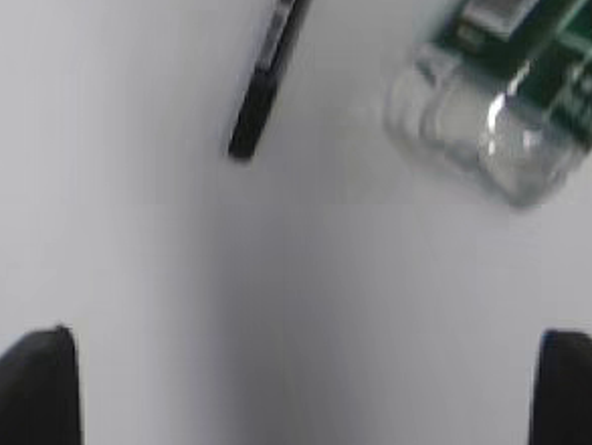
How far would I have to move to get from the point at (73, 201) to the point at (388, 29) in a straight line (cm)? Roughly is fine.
12 centimeters

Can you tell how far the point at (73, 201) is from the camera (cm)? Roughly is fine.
32 centimeters

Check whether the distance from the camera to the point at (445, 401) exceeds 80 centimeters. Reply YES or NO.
NO

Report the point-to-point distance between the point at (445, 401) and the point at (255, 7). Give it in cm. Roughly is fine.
15 centimeters

